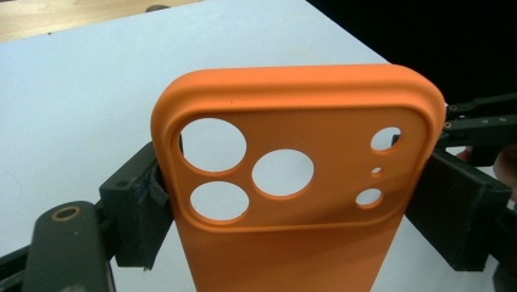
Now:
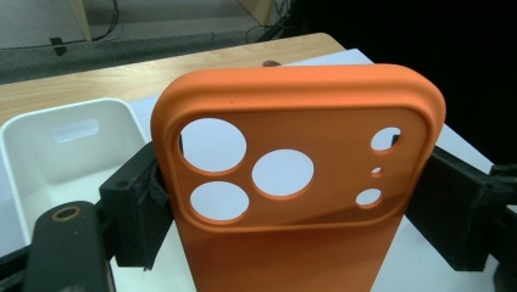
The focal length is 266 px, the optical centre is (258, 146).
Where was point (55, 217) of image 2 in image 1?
on the gripper
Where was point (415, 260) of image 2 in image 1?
hidden
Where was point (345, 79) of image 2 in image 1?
moved
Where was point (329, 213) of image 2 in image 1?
on the gripper
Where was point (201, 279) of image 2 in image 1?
on the gripper
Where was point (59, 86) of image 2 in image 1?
out of view
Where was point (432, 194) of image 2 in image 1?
on the gripper
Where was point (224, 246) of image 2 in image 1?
moved
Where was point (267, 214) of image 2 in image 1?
moved
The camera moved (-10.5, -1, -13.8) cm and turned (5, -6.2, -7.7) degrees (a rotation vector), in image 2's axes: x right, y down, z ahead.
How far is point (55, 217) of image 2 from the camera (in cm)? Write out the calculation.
In image 1: it moves with the camera, so can't triangulate
Depth ≈ 6.2 cm
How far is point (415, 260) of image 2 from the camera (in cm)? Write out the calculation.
In image 1: hidden, so can't triangulate
Depth ≈ 34.3 cm
